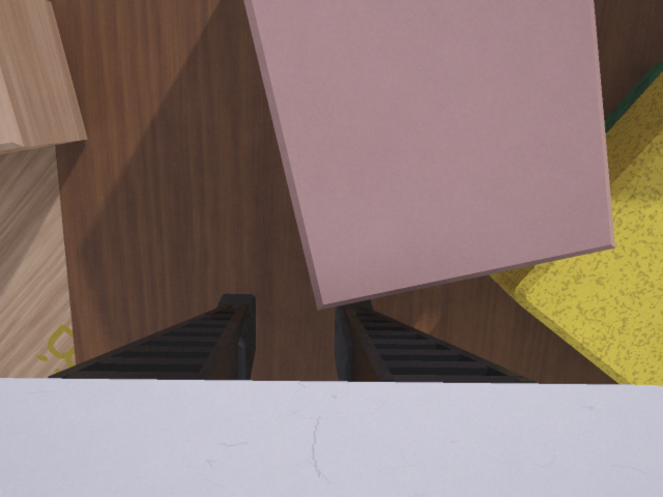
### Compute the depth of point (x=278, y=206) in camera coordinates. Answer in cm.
about 15.3 centimetres

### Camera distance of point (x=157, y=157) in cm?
about 14.9 centimetres

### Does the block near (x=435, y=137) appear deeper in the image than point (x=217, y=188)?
no

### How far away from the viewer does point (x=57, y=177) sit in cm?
about 15.0 centimetres

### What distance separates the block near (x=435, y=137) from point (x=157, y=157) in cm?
about 9.0 centimetres

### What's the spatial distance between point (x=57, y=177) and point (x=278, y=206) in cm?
about 6.4 centimetres

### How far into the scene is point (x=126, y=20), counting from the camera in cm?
about 14.0 centimetres

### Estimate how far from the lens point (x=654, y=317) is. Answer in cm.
about 13.1 centimetres

